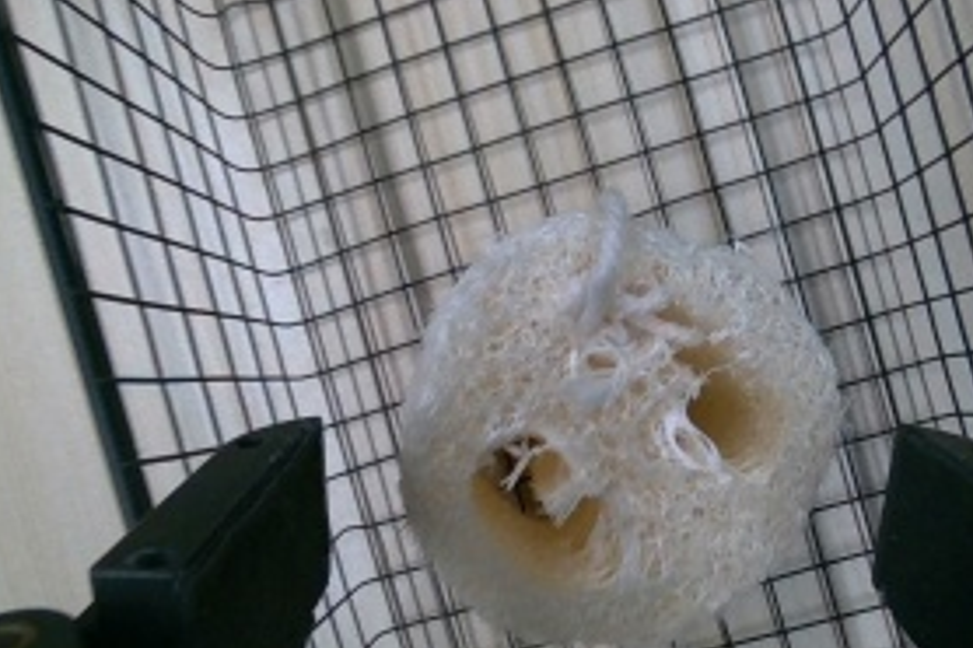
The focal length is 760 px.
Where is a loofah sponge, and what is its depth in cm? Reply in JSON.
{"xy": [617, 415], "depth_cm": 10.3}
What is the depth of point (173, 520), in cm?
7.1
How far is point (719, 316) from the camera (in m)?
0.10
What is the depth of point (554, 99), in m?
0.18
